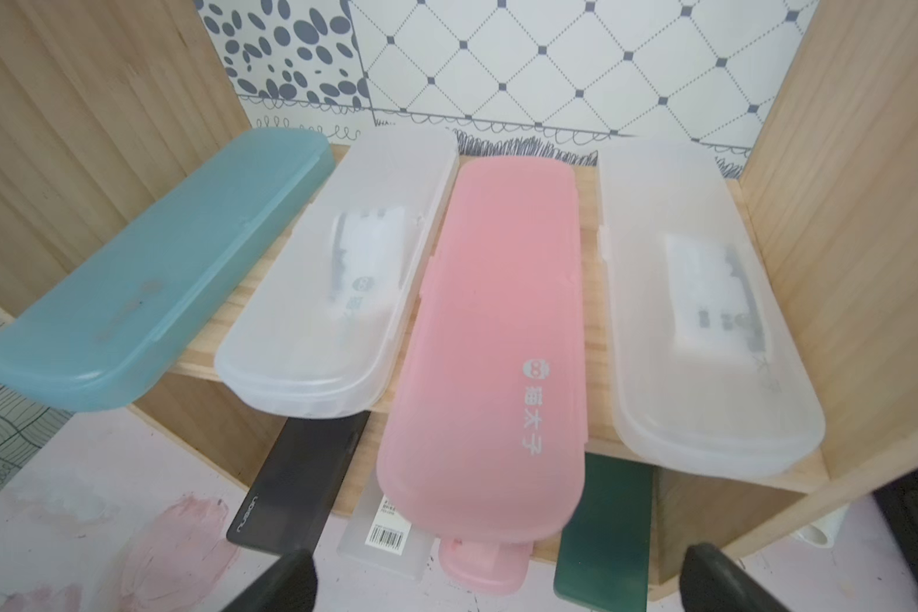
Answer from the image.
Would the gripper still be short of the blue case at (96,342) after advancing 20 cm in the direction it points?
no
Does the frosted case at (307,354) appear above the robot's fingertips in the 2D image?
yes
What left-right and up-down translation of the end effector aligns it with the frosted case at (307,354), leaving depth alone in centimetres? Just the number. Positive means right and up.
(-8.1, 0.8)
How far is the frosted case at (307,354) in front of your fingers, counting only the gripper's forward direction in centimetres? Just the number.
8.6
